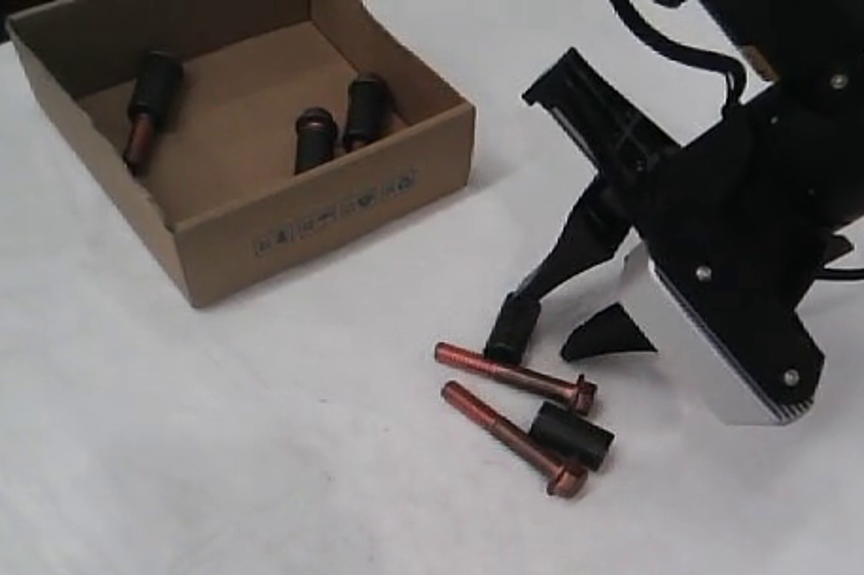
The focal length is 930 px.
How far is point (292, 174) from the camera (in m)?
0.456
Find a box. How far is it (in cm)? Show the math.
Position in the image: (329, 207)
Opposite edges: (91, 171), (390, 35)
Size in pixels = √((390 − 91)² + (171 − 35)²) = 328 px
Physical size ≈ 15.4 cm
Depth = focal length × physical size / size in pixels = 930 × 15.4 / 328 = 43.7 cm
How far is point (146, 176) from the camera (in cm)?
44.2
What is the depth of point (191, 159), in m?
0.451
